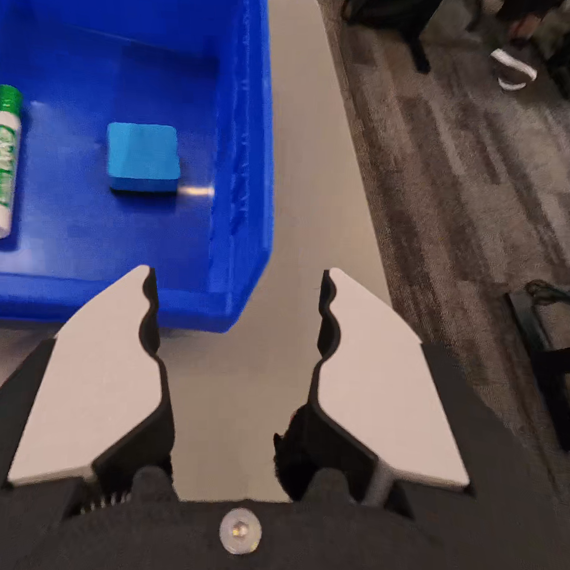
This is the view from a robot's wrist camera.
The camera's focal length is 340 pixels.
> Is the point at (396, 266) more remote from the camera than the point at (385, 362)?
A) Yes
B) No
A) Yes
> How far does the point at (24, 303) sit from the point at (524, 525)?
A) 36.2 centimeters
B) 19.1 centimeters
B) 19.1 centimeters
> Of the two, the point at (242, 167) and the point at (524, 525), which one is farther back?
A) the point at (524, 525)
B) the point at (242, 167)
B) the point at (242, 167)
> I want to know how far the point at (385, 362) is from the point at (242, 167).
A) 1.9 centimeters
B) 7.6 centimeters
C) 3.8 centimeters
D) 15.2 centimeters
D) 15.2 centimeters
> What depth does the camera see the point at (367, 77) at?
A) 176.1 centimeters
B) 334.7 centimeters
C) 1209.9 centimeters
D) 636.4 centimeters
A) 176.1 centimeters
